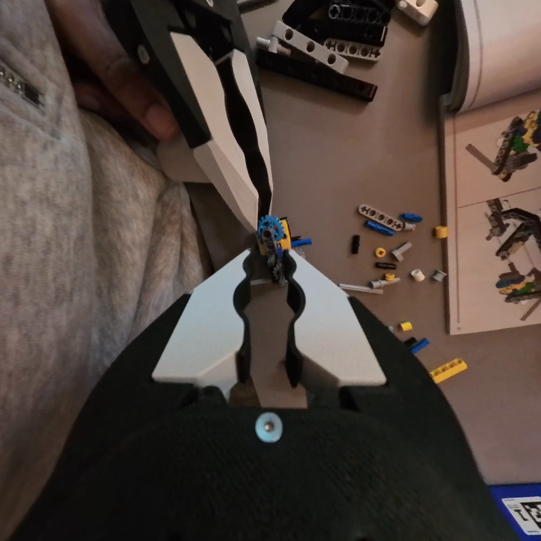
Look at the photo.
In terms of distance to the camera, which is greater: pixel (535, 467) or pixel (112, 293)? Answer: pixel (535, 467)
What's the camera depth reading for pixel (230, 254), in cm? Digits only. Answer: 21.3
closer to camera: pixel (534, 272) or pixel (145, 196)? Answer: pixel (145, 196)
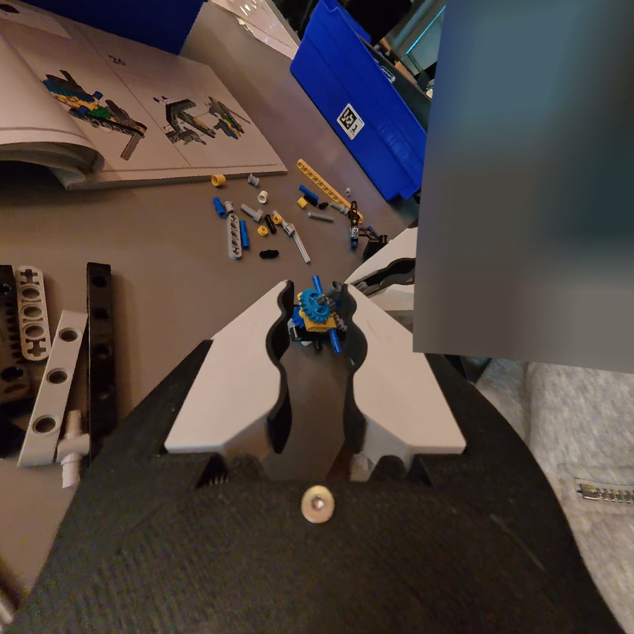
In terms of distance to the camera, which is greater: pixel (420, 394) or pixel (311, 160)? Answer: pixel (311, 160)
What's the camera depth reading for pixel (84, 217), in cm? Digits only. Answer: 13.8
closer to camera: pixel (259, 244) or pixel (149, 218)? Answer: pixel (149, 218)
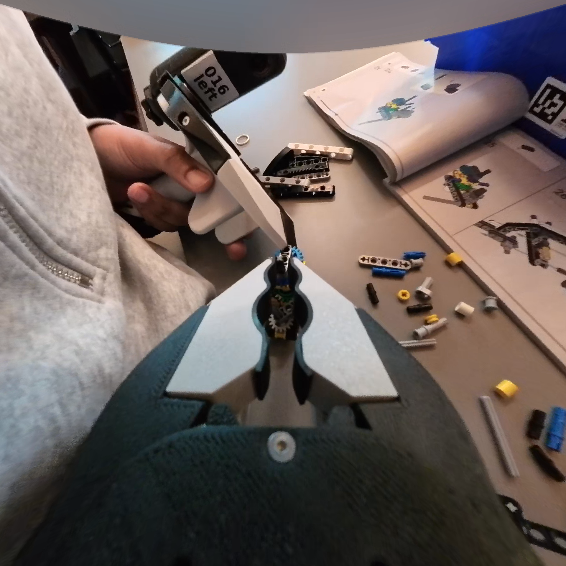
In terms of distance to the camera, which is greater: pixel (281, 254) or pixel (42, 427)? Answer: pixel (281, 254)
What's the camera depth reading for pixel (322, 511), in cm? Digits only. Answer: 4.2
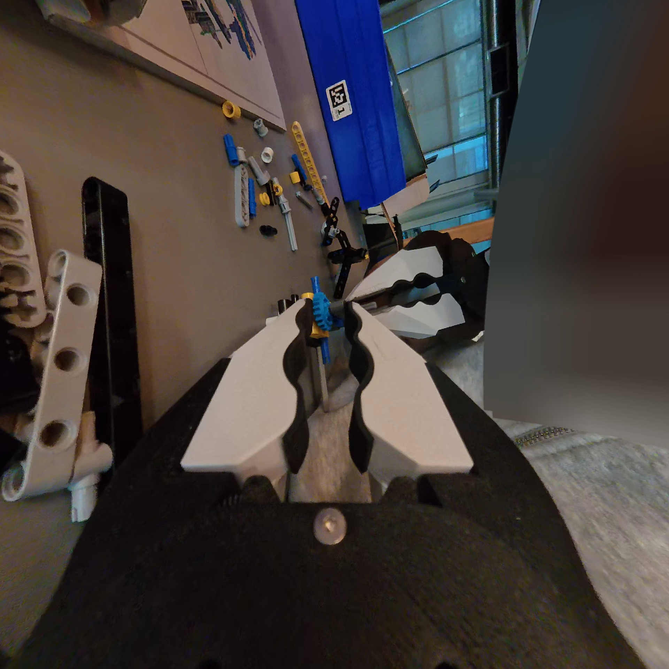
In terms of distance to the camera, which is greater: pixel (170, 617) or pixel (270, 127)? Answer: pixel (270, 127)
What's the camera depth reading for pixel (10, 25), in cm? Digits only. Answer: 7.0
